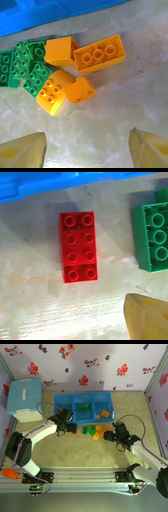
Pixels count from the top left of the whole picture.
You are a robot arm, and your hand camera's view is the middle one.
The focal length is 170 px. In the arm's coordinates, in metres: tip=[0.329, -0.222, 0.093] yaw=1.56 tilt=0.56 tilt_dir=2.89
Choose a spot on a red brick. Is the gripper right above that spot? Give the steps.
Red brick: pixel (78, 246)
Spot straight below the gripper: (50, 269)
Offset right in the image ≈ 0.023 m
Offset up in the image ≈ 0.022 m
Image right, in the arm's axes = (cos(yaw), sin(yaw)) = (cos(1.56), sin(1.56)) = (0.011, 1.000)
Image up, in the arm's axes = (-sin(yaw), cos(yaw)) = (-1.000, 0.011)
Move = offset right × image right + offset up × image up = 0.023 × (0.011, 1.000) + 0.022 × (-1.000, 0.011) = (-0.022, 0.023) m
New position = tip + move = (0.329, -0.222) + (-0.022, 0.023) = (0.307, -0.199) m
Length of the move = √((-0.022)² + 0.023²) = 0.032 m
Lined up (within 0.02 m)? 0.032 ≥ 0.02, so no
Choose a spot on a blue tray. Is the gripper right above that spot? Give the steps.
Blue tray: pixel (7, 184)
Spot straight below the gripper: (50, 269)
Offset right in the image ≈ -0.035 m
Offset up in the image ≈ 0.065 m
Image right, in the arm's axes = (cos(yaw), sin(yaw)) = (cos(1.56), sin(1.56)) = (0.011, 1.000)
Image up, in the arm's axes = (-sin(yaw), cos(yaw)) = (-1.000, 0.011)
Move = offset right × image right + offset up × image up = -0.035 × (0.011, 1.000) + 0.065 × (-1.000, 0.011) = (-0.065, -0.034) m
New position = tip + move = (0.329, -0.222) + (-0.065, -0.034) = (0.264, -0.256) m
Length of the move = √((-0.065)² + (-0.034)²) = 0.073 m
Lined up (within 0.02 m)? 0.073 ≥ 0.02, so no
